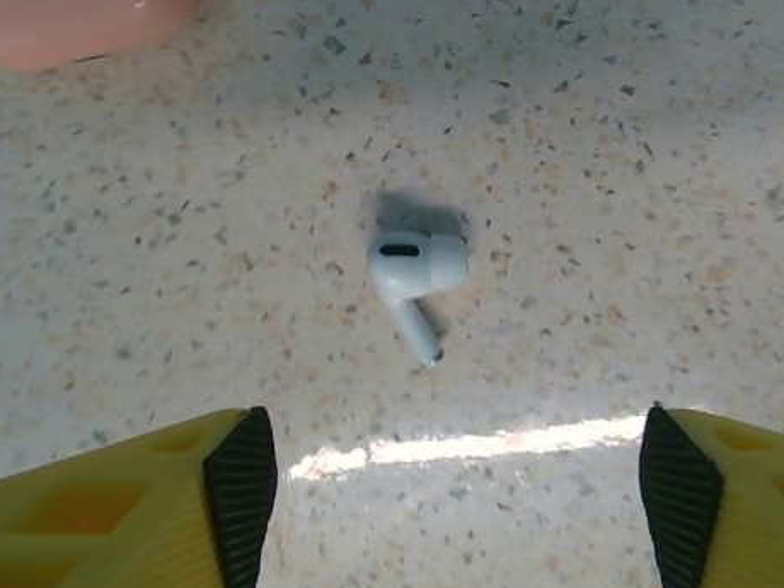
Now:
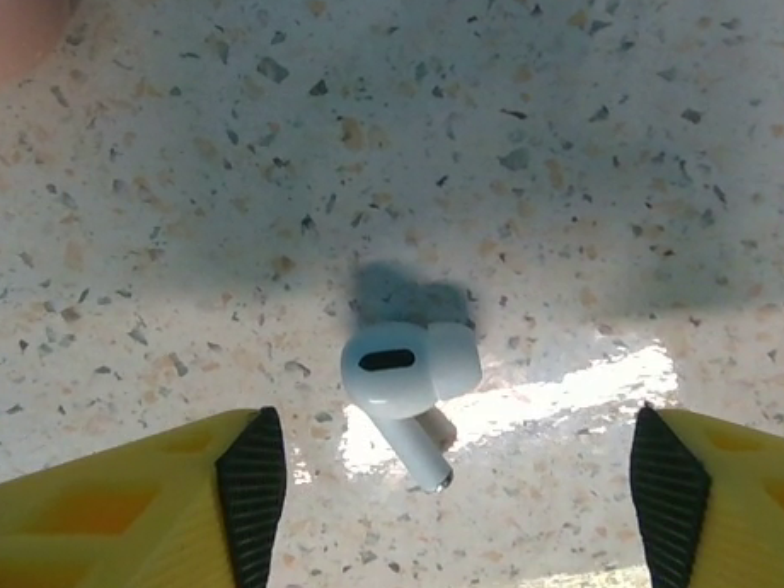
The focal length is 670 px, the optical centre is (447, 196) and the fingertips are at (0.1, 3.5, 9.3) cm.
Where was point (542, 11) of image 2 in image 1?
[523, 11]
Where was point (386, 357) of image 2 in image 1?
[399, 248]
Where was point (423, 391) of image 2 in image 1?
[424, 278]
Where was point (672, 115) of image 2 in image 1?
[613, 89]
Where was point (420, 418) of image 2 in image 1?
[421, 307]
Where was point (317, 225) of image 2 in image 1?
[357, 159]
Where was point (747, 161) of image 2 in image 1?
[667, 125]
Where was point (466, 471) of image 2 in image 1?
[454, 358]
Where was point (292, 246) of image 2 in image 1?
[338, 174]
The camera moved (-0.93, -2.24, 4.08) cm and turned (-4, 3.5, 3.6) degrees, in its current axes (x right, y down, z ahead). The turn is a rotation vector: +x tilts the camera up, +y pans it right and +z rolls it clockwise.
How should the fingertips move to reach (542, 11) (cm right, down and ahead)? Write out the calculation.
Same point in image 1: (523, 11)
Lens distortion: small
Corrected for the turn = (523, 11) rotated by (4, -3.5, -3.6) degrees = (470, -43)
Shift in x = 470 - 542 = -72 px
Pixels from centre = 470 - 447 = 23 px
Depth = (focal length * move right - pixels from centre * move ahead) / shift = (670 * (-0.93) - 23 * 4.08) / (-72) = (-623.1 - 93.84) / (-72) = -716.94 / (-72) = 10.0 cm
Right of the camera = (x - centre x) * depth / focal length = (542 - 447) * 10.0 / 670 = 1.4 cm
Down from the camera = (y - centre y) * depth / focal length = (11 - 196) * 10.0 / 670 = -2.8 cm
Offset = (right, down, depth) - fingertips = (1.4, -2.8, 10.0) - (0.1, 3.5, 9.3) = (1.3, -6.3, 0.7) cm
Between the fingers? no
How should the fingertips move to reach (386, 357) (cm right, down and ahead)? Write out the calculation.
Same point in image 1: (399, 248)
Lens distortion: small
Corrected for the turn = (399, 248) rotated by (4, -3.5, -3.6) degrees = (360, 206)
Shift in y = 206 - 357 = -151 px
Pixels from centre = 206 - 196 = 10 px
Depth = (focal length * move down - pixels from centre * move ahead) / shift = (670 * (-2.24) - 10 * 4.08) / (-151) = (-1500.8 - 40.8) / (-151) = -1541.6 / (-151) = 10.2 cm
Right of the camera = (x - centre x) * depth / focal length = (386 - 447) * 10.2 / 670 = -0.9 cm
Down from the camera = (y - centre y) * depth / focal length = (357 - 196) * 10.2 / 670 = 2.5 cm
Offset = (right, down, depth) - fingertips = (-0.9, 2.5, 10.2) - (0.1, 3.5, 9.3) = (-1.0, -1.0, 0.9) cm
Between the fingers? maybe
